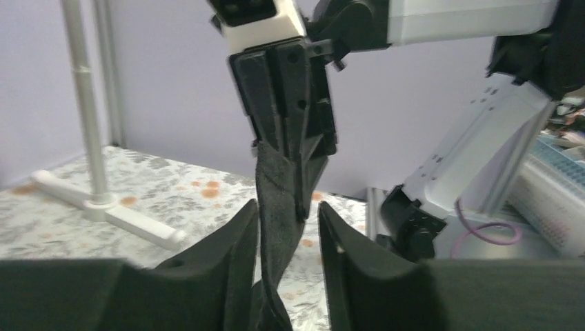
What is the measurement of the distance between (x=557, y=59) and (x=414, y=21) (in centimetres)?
16.6

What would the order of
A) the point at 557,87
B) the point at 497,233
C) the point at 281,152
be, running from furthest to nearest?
1. the point at 497,233
2. the point at 557,87
3. the point at 281,152

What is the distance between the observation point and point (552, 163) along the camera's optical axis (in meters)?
0.669

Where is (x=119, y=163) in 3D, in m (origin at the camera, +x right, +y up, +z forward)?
(-0.431, 0.012, 0.727)

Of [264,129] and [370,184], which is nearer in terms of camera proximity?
[264,129]

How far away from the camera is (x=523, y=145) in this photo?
0.651m

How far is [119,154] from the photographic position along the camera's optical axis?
2.537 ft

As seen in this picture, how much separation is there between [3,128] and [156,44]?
370 millimetres

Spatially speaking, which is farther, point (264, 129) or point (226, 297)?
point (264, 129)

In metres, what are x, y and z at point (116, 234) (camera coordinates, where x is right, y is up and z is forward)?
(-0.303, -0.113, 0.503)

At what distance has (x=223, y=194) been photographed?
664 millimetres

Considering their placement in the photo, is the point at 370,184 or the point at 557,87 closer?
the point at 557,87

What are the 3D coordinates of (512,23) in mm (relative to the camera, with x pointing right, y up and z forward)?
(231, 153, 309)

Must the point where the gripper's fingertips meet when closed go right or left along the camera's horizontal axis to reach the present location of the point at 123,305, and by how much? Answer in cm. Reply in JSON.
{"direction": "left", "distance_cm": 2.0}

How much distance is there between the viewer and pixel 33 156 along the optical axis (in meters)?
0.651

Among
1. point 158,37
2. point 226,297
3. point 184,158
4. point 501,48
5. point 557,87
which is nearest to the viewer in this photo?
point 226,297

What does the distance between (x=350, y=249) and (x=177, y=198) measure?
599mm

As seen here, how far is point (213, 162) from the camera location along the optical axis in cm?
84.9

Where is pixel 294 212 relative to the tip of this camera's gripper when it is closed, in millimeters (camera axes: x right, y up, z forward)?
(3, -10, 45)

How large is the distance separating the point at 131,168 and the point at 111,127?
22.4 centimetres

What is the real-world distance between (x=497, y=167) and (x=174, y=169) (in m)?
0.781

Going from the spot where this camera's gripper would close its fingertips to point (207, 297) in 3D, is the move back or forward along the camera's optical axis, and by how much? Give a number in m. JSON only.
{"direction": "back", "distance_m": 0.086}

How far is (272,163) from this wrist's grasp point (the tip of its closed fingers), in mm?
43

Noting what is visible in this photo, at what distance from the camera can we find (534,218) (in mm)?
698

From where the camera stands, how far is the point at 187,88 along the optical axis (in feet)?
2.563

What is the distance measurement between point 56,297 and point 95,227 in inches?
22.91

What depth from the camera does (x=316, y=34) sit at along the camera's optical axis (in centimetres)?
27.7
